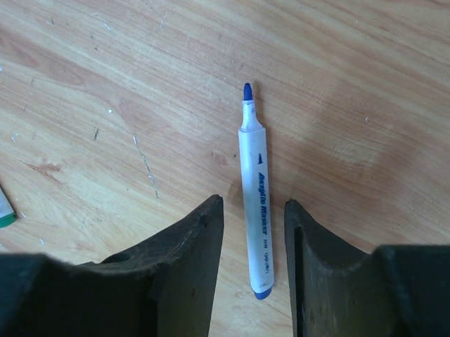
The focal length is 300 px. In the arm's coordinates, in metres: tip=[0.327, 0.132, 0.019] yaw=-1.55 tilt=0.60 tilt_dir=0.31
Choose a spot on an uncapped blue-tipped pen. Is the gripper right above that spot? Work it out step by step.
Uncapped blue-tipped pen: at (257, 210)
Spot straight below the gripper: (252, 203)
Error right in the picture ≈ 0.003 m
Error up in the picture ≈ -0.003 m
Picture right, in the arm's axes = (cos(yaw), sin(yaw)) = (cos(-1.55), sin(-1.55)) = (0.021, -1.000)
Picture up, in the arm's axes = (-sin(yaw), cos(yaw)) = (1.000, 0.021)
Move = error right × picture right + error up × picture up = 0.003 × (0.021, -1.000) + (-0.003) × (1.000, 0.021) = (-0.003, -0.003) m
New position = tip + move = (0.327, 0.132) + (-0.003, -0.003) = (0.324, 0.129) m
Length of the move = √((-0.003)² + (-0.003)²) = 0.004 m
Lined up (within 0.02 m)? 0.004 < 0.02, so yes
